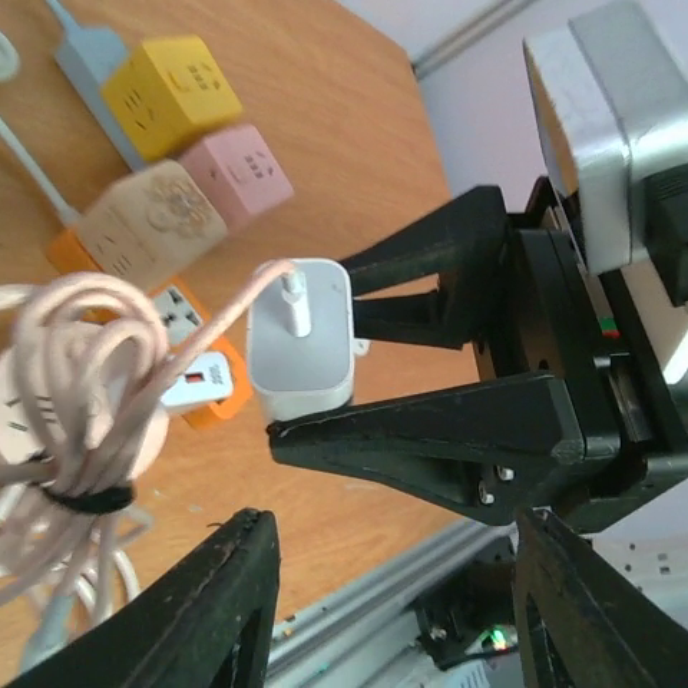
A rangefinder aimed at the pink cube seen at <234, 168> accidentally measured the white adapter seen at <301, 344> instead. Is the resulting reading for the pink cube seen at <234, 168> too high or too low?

too low

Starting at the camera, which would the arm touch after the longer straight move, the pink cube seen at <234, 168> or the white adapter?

the pink cube

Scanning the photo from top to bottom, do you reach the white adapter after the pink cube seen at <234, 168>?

yes

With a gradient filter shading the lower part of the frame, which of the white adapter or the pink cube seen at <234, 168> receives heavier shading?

the white adapter

